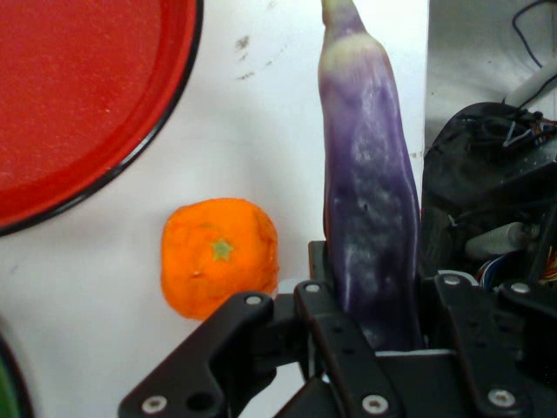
What is the depth value of pixel column 18, row 100? Use cm. Answer in JSON. Answer: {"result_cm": 27.4}
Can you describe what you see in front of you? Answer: A long purple eggplant is at my black gripper fingers, above a white table. An orange fruit sits on the table to the left, with part of a red, black-rimmed plate at the upper left and the edge of a green, dark-rimmed item at the lower left. Dark equipment and cables are visible beyond the table on the right.
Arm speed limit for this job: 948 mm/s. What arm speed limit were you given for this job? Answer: The arm speed limit for this job is 948 mm/s.
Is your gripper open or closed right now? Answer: Closed around an object
Could you estimate how far the eggplant seen at column 369, row 191 is from the camera? Use cm. Answer in JSON. Answer: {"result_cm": 16.6}
